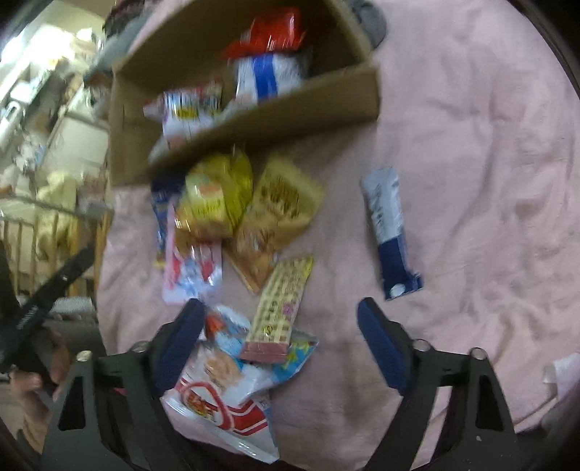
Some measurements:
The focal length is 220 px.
How much distance separates the camera from the surface at x=307, y=388 in mm? Just the number.
150

How much distance separates the camera from the surface at x=436, y=88 in mm? Just the number.
131

How much distance separates the camera from the surface at x=311, y=74 in mm? Just the number.
178

How much distance separates the camera from the surface at x=330, y=365 in mm? Just the number.
146

How much distance separates the camera from the surface at x=434, y=317 in mm? Just the number.
117

How much distance separates the camera from the surface at x=431, y=223 in mm? Just the number.
130

